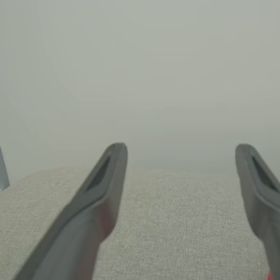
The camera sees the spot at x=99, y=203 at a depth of 3.2 in.
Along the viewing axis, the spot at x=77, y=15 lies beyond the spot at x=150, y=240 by 16.1 in.
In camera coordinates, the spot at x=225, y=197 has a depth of 15.7 in.
